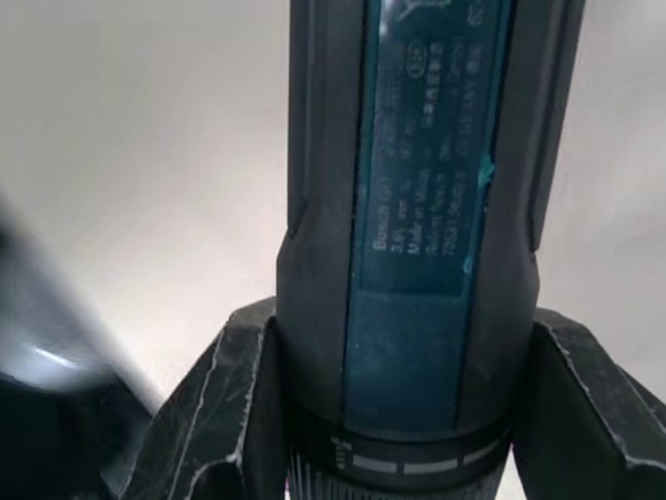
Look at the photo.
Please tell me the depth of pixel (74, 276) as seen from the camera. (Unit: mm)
Approximately 152 mm.
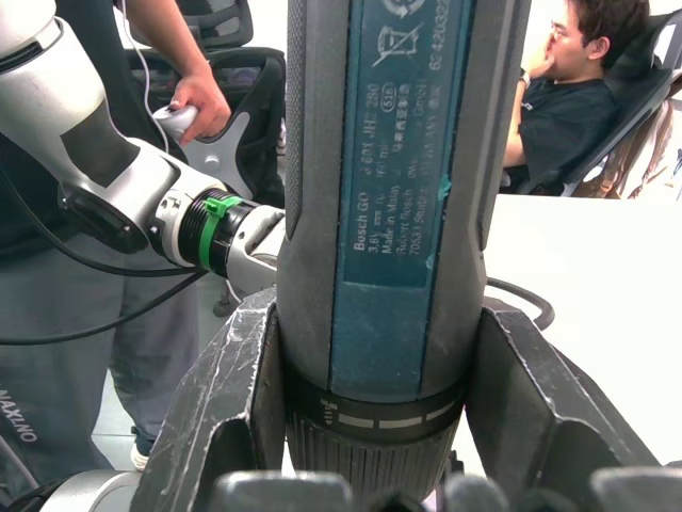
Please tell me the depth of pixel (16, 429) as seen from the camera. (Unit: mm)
Approximately 516 mm.
